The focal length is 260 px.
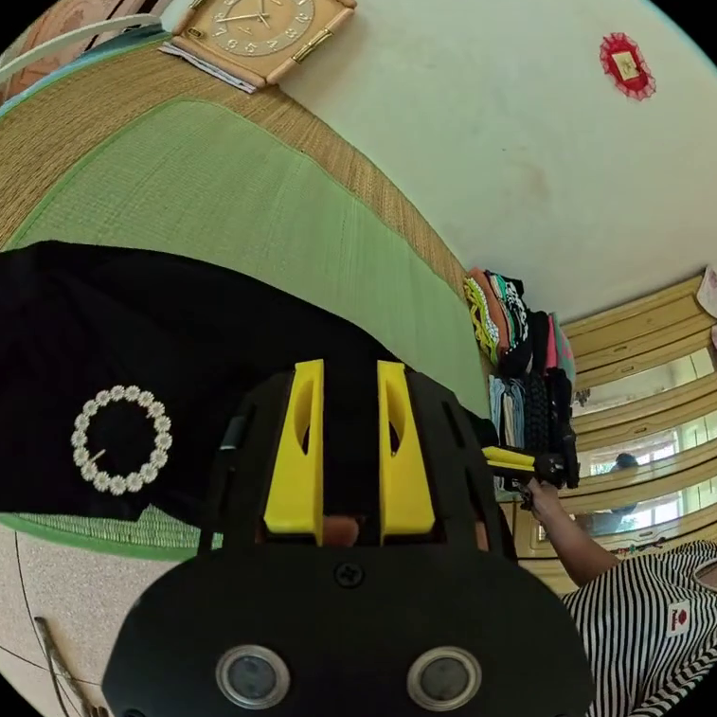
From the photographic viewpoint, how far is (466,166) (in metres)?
0.932

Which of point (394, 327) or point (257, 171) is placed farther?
point (394, 327)

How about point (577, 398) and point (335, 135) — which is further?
point (577, 398)

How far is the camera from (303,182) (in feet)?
1.895

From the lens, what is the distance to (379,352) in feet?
1.747

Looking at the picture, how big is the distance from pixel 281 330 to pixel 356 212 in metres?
0.530

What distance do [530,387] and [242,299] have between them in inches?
45.95

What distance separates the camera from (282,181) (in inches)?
20.61

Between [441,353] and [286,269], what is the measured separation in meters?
0.592

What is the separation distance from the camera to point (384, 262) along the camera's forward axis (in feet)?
2.421

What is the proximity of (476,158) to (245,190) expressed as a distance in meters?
1.002

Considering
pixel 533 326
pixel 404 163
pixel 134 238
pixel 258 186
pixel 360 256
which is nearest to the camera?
pixel 134 238

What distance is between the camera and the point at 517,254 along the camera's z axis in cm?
134.3

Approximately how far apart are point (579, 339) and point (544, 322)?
73.5 cm

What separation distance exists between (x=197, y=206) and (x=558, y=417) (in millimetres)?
1325

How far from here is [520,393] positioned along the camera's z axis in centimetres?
106.5

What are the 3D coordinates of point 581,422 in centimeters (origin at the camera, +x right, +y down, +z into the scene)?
(165.6, 44.9, 152.2)

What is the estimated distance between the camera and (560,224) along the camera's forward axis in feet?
3.553

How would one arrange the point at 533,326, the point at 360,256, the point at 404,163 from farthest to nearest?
1. the point at 533,326
2. the point at 404,163
3. the point at 360,256

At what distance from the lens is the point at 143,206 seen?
279 mm

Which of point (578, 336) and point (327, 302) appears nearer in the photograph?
point (327, 302)

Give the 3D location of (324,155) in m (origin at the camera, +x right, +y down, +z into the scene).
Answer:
(-0.104, -0.645, 0.702)

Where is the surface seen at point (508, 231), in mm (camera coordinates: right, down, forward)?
(804, -690, 1213)
